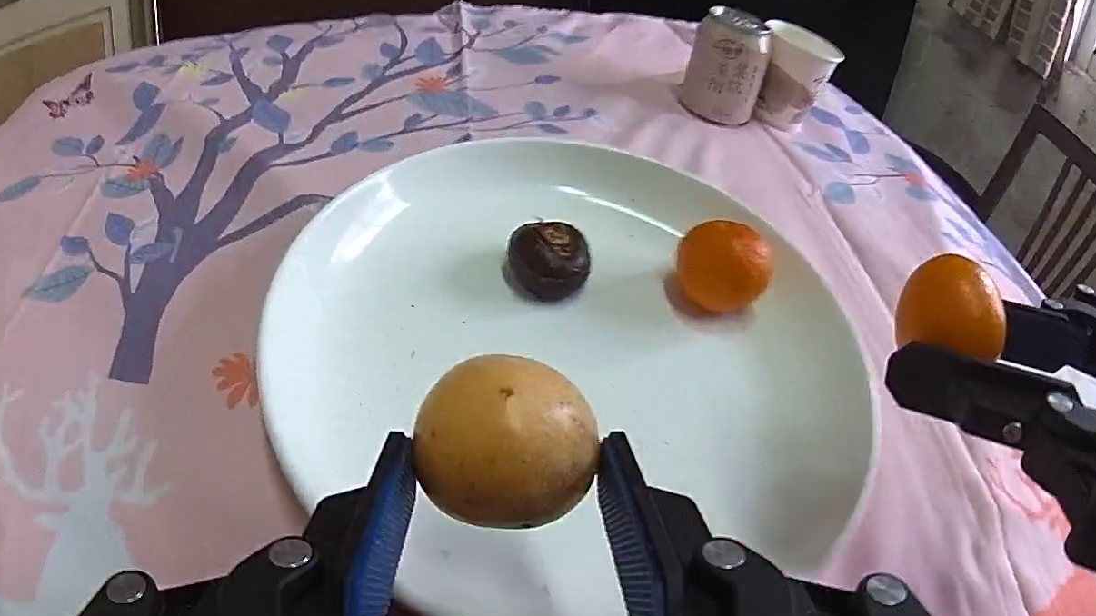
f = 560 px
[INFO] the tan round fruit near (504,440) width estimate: 3.8 centimeters
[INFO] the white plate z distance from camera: 23.3 centimeters
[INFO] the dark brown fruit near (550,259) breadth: 3.9 centimeters
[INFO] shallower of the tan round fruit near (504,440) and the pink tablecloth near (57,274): the tan round fruit
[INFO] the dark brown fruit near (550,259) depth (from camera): 24.6 centimeters
